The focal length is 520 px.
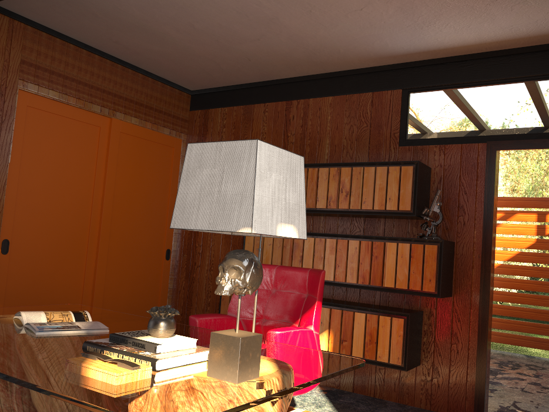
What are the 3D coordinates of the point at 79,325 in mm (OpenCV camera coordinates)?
(-852, 522, 2285)

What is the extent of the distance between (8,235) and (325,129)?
258cm

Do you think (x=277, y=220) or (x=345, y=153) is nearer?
(x=277, y=220)

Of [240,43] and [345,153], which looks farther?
[345,153]

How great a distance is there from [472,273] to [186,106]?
3.14 m

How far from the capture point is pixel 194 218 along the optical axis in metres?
1.58

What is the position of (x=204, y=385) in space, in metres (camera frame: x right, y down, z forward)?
(-0.21, 0.53, 1.54)

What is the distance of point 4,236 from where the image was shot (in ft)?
12.3

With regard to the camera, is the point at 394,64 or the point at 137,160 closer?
the point at 394,64

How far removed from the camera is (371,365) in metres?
3.95

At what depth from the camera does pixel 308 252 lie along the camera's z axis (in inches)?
157

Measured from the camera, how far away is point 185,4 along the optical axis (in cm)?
338

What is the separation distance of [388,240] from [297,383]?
2.19 meters

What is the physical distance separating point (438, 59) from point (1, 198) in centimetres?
333

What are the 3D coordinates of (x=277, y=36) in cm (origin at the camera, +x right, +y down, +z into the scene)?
(2, -122, 376)

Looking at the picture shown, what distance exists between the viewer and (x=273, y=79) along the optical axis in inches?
185

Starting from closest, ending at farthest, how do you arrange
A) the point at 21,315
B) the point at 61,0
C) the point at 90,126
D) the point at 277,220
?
the point at 277,220 → the point at 21,315 → the point at 61,0 → the point at 90,126

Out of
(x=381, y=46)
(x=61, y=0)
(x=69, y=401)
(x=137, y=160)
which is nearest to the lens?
(x=69, y=401)

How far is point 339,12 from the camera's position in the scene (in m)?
3.30

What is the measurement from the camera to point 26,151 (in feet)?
12.8

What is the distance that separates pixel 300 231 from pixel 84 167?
3136mm

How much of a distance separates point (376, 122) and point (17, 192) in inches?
109

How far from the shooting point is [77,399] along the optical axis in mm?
1327
